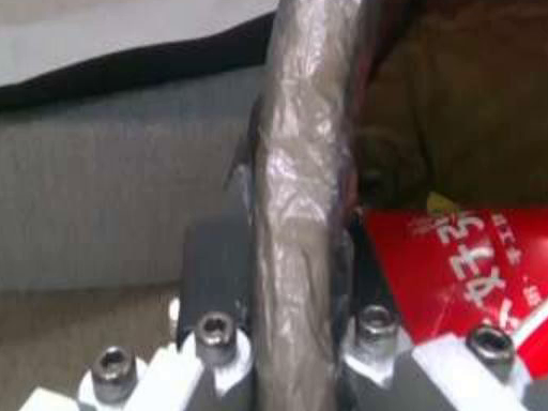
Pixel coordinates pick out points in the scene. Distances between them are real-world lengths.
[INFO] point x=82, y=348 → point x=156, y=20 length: 266 millimetres.
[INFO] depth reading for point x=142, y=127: 373 millimetres.
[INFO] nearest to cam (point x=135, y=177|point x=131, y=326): Point x=135, y=177.
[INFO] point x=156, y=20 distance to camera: 297 millimetres.
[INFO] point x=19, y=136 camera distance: 353 millimetres.
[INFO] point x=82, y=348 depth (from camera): 463 millimetres.
